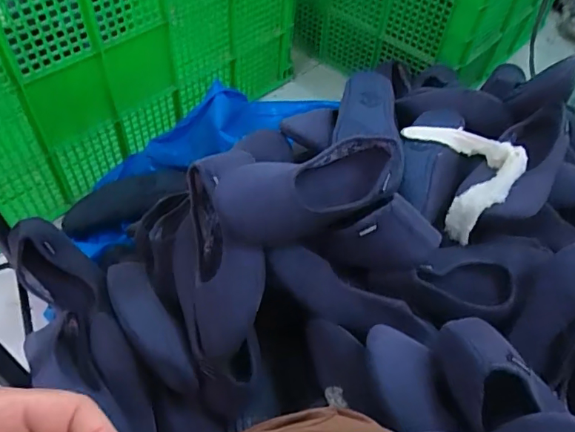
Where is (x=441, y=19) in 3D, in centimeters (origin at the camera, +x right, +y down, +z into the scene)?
(32.7, -41.4, 105.2)

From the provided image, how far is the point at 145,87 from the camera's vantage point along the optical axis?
3.159 feet

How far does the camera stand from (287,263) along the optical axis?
595mm

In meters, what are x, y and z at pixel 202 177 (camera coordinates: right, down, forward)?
(-0.103, -0.047, 0.603)

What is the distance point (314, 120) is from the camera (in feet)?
2.452

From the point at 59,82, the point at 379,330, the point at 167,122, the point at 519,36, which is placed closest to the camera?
the point at 379,330

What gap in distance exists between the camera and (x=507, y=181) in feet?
2.045

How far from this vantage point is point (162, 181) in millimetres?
959

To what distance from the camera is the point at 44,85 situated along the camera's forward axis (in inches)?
31.71

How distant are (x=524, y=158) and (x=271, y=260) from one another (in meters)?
0.344

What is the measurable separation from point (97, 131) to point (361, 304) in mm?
641

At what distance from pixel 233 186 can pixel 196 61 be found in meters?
0.551

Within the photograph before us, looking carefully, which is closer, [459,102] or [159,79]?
[459,102]

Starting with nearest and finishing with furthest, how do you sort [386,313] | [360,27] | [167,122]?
[386,313]
[167,122]
[360,27]

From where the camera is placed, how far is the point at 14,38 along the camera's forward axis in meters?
0.729

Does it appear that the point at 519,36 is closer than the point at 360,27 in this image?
No

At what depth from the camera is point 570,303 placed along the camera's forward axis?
0.571 meters

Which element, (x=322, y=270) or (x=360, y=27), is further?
(x=360, y=27)

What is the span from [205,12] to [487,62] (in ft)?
2.570

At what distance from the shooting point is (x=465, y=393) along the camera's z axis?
1.531 feet

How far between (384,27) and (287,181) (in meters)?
0.755

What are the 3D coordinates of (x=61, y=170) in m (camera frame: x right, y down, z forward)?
(-0.426, -0.086, 0.940)

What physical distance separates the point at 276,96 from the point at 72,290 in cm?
70.2
